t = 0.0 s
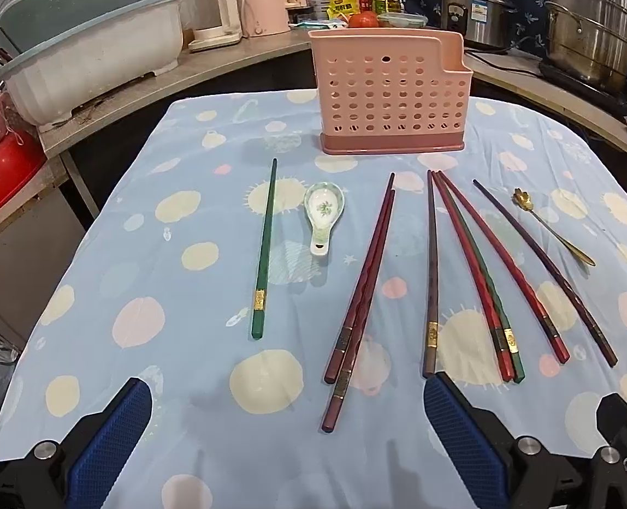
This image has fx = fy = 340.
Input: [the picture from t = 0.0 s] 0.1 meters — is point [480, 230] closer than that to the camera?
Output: no
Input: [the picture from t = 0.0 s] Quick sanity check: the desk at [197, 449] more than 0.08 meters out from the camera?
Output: yes
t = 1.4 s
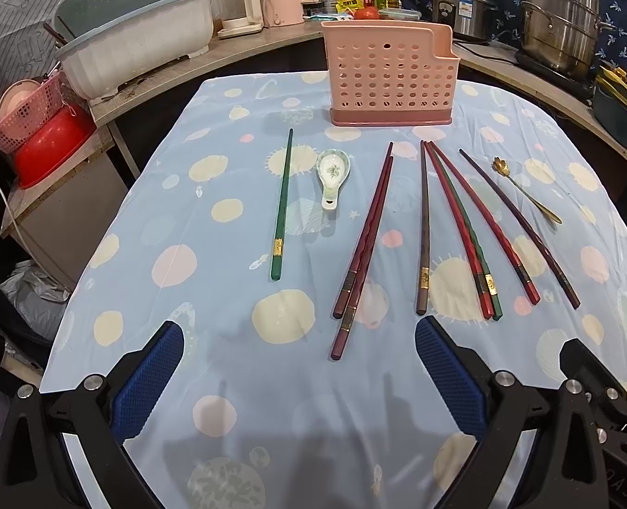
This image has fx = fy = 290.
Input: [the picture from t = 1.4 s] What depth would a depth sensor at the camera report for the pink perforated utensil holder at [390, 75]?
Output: 0.306 meters
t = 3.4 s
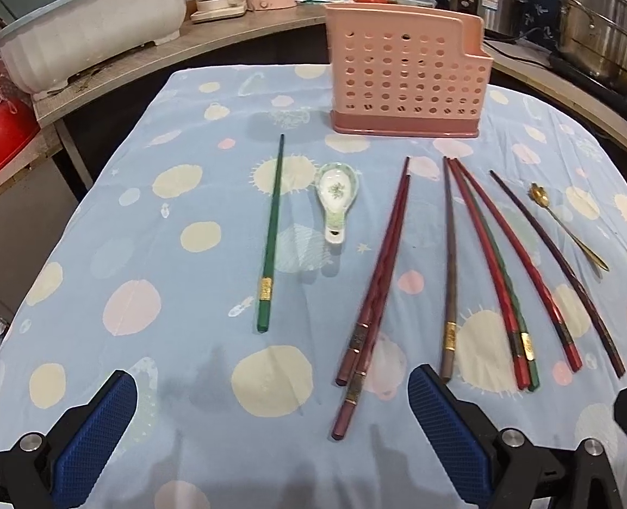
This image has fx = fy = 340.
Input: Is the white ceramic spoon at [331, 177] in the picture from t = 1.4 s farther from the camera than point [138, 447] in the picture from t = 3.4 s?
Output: yes
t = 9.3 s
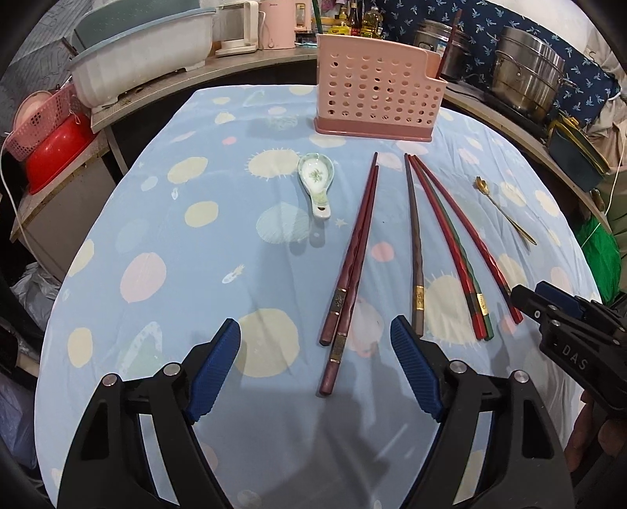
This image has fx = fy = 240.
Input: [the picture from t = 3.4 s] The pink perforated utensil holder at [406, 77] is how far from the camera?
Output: 0.309 meters
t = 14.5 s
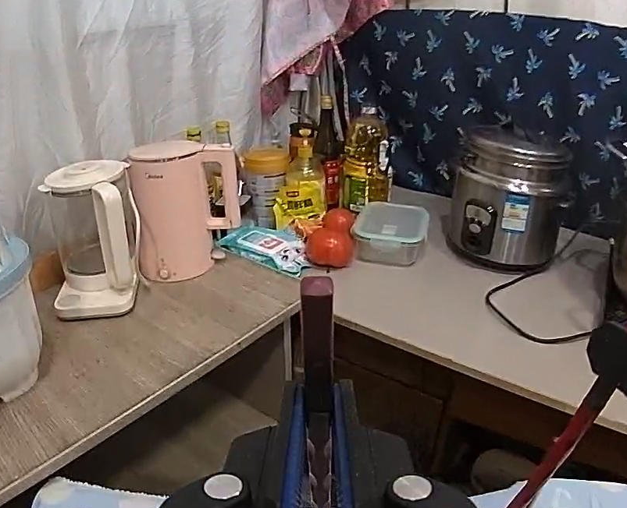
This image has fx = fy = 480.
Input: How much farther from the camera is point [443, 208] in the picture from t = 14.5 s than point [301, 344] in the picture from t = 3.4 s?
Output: 1.044 meters
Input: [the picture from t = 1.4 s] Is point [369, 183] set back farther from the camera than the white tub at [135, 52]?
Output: no
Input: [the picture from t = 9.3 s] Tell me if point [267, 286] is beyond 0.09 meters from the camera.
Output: yes
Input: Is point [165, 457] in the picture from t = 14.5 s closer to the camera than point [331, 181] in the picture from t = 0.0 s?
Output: no
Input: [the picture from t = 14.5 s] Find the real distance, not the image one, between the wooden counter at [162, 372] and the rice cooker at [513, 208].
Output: 0.677 meters
